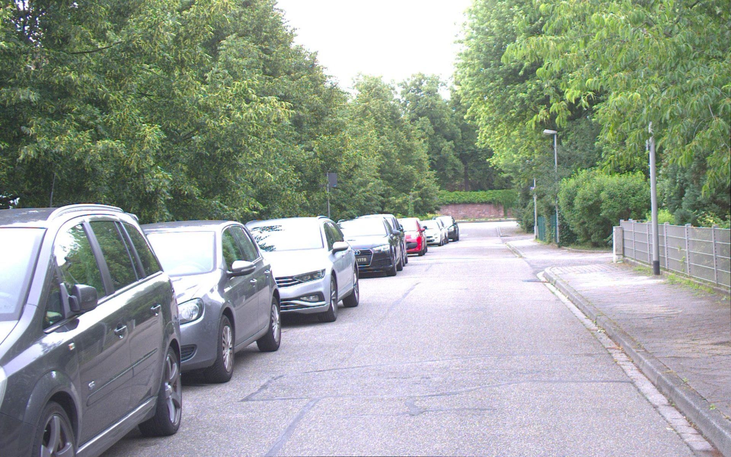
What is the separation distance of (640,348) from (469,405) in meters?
3.56

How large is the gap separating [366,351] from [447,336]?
1664mm

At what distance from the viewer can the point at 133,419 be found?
25.8ft

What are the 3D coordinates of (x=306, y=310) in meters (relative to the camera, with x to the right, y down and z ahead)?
(-0.75, 1.14, 17.23)

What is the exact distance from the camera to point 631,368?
12.2 meters

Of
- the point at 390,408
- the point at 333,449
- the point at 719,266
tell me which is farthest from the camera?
the point at 719,266

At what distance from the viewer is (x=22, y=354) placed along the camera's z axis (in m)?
6.16

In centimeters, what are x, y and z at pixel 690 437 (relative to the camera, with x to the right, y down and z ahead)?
(217, 141, 866)

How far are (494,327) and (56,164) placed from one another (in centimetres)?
662

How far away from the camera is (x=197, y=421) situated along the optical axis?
9.68 meters

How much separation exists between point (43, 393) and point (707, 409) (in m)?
4.97

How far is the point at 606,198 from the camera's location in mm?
42784

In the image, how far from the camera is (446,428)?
8923 mm

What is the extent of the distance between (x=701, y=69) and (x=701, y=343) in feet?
9.05

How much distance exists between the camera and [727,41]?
533 inches

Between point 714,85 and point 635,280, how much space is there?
38.4 feet

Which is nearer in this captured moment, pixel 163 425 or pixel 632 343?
pixel 163 425

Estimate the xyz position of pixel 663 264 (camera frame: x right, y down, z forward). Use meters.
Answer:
(6.07, 0.81, 26.37)

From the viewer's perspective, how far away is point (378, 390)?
10.8 m

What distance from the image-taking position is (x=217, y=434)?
900cm

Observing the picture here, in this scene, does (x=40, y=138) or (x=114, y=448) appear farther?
(x=40, y=138)

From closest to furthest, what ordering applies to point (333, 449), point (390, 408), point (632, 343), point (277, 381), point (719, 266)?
point (333, 449) → point (390, 408) → point (277, 381) → point (632, 343) → point (719, 266)

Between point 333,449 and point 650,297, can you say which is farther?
point 650,297
